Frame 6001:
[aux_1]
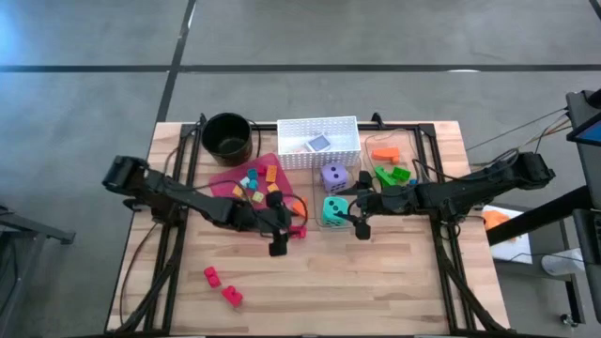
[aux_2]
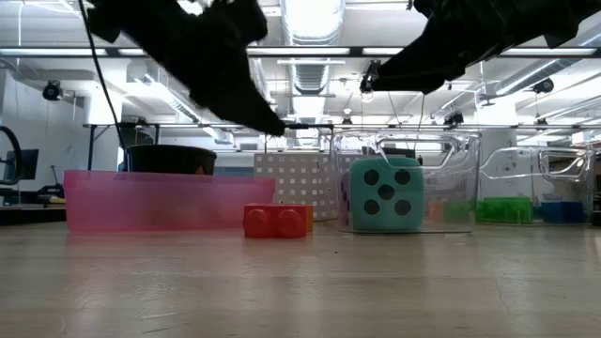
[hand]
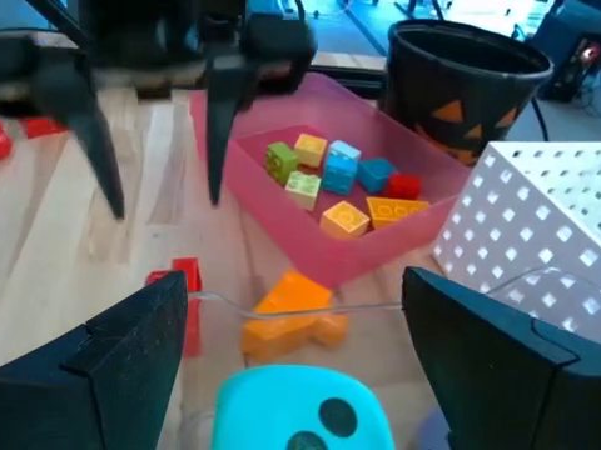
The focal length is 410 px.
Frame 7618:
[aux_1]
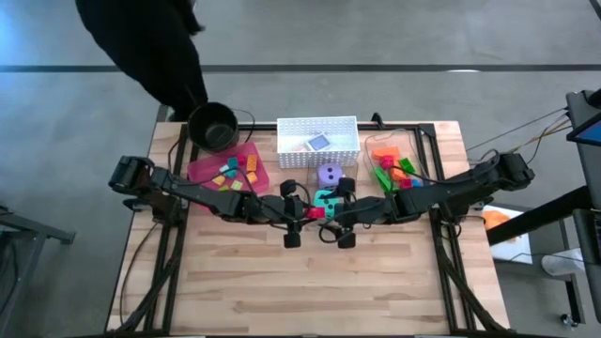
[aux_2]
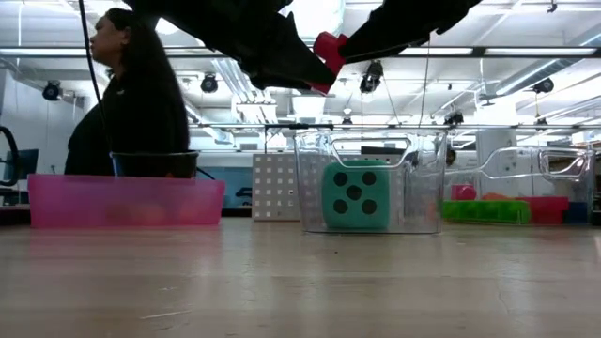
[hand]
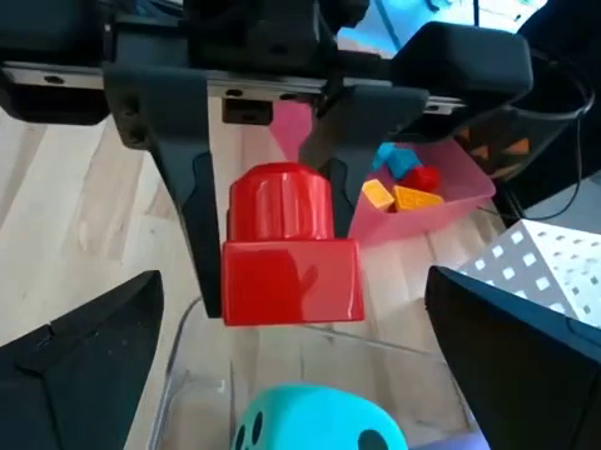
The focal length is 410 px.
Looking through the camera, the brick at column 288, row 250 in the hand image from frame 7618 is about 92 mm away.
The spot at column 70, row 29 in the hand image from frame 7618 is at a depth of 101 mm.
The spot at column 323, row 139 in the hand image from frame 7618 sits 151 mm from the camera.
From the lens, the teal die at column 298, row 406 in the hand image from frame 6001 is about 184 mm away.
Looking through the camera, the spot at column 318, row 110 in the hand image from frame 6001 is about 537 mm away.
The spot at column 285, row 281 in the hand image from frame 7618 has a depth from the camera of 92 mm.
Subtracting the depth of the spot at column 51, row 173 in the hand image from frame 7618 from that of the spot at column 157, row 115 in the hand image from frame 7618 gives -203 mm.
